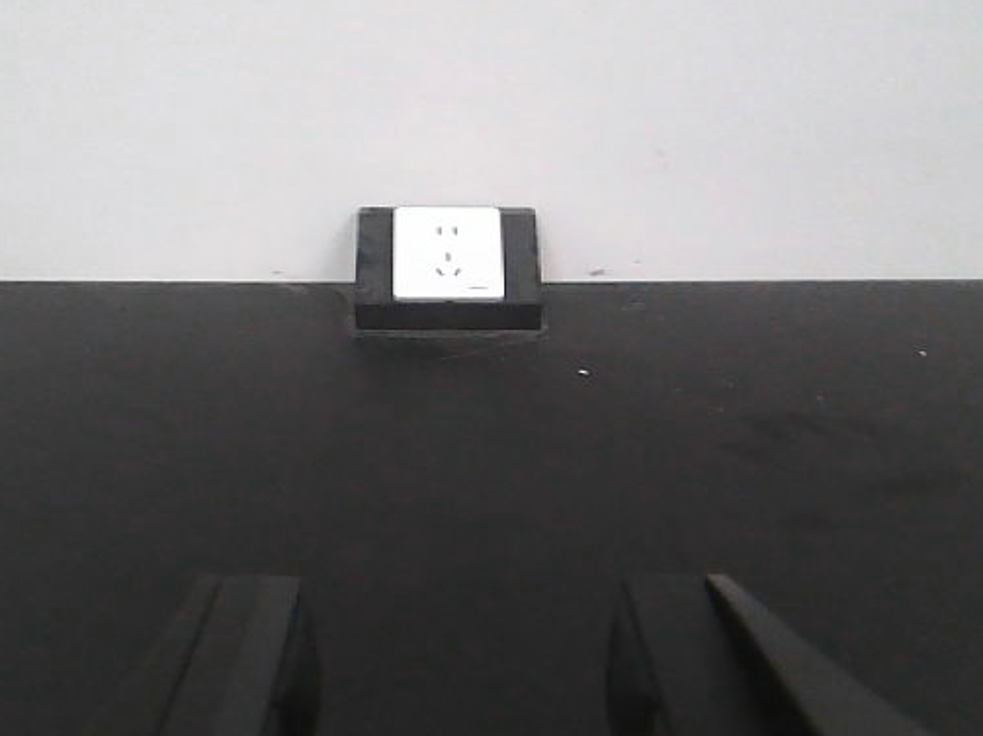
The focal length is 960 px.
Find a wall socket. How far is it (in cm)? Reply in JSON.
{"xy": [446, 248], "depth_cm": 76.3}
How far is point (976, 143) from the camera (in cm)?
77.4
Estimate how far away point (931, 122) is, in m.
0.765
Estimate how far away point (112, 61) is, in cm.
73.2
